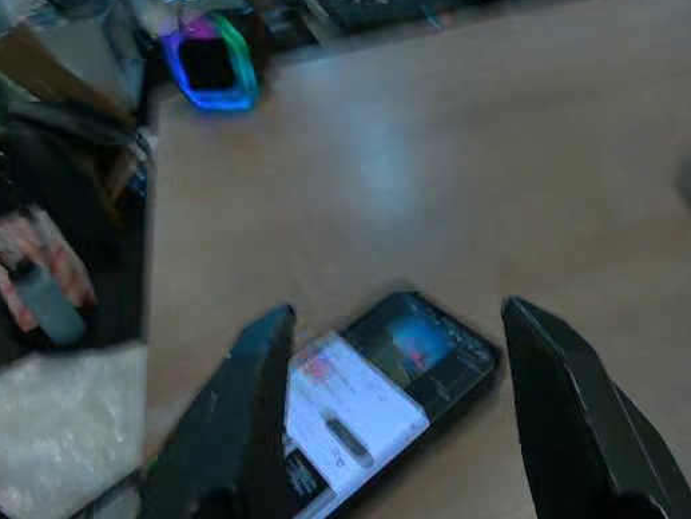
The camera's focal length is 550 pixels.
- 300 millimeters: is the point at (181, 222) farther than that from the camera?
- Yes
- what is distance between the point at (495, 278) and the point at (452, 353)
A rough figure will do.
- 74 millimeters
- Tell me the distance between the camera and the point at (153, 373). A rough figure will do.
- 278 millimeters
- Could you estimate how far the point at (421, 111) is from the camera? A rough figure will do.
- 478 millimeters
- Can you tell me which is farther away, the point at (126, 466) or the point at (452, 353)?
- The point at (126, 466)
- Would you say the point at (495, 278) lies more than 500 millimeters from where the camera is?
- No
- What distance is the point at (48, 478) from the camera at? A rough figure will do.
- 1068 millimeters
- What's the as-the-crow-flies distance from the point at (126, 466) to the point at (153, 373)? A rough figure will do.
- 909 millimeters
